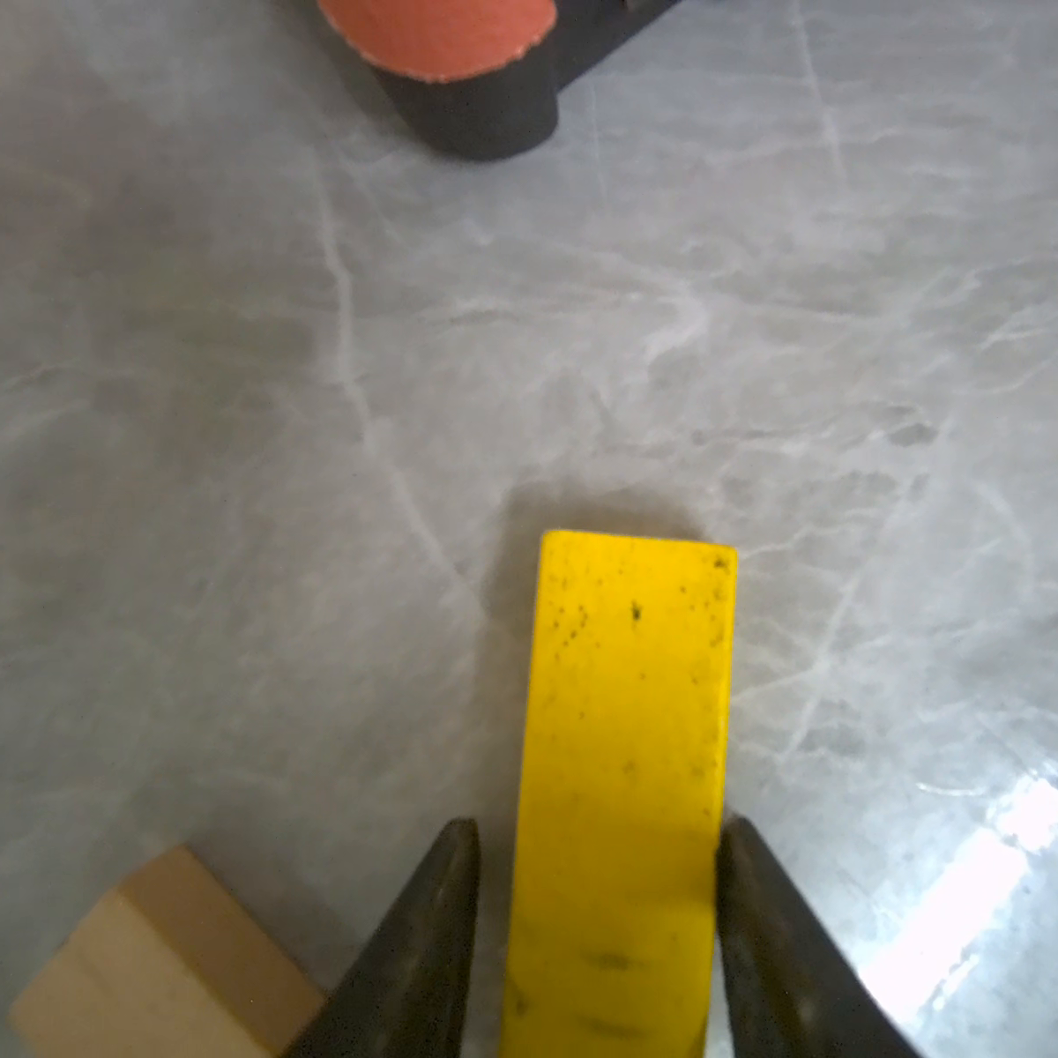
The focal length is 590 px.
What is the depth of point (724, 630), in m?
0.09
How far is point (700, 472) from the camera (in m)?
0.10
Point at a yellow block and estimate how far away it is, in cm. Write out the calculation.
Location: (624, 758)
Opposite edges: (520, 793), (721, 808)
Apparent span = √((721 - 520)² + (808 - 793)²) = 202 px
True span ≈ 2.9 cm
Distance from the camera = focal length × true span / apparent span = 590 × 2.9 / 202 = 8.5 cm
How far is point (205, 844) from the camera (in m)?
0.10
